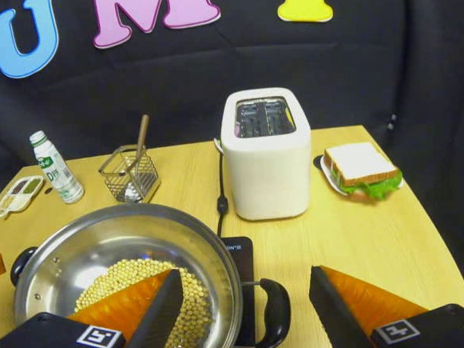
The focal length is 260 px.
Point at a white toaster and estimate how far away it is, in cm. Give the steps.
Position in the image: (263, 129)
Edge pixels: (224, 157), (310, 149)
Size in pixels = sqrt((310 - 224)^2 + (157 - 149)^2) = 86 px
True size: about 11.4 cm
Depth = focal length * true size / size in pixels = 260 * 11.4 / 86 = 34.5 cm
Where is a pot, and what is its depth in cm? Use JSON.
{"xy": [129, 230], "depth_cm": 29.2}
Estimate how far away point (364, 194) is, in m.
0.386
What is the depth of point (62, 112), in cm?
69.9
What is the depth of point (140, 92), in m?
0.705
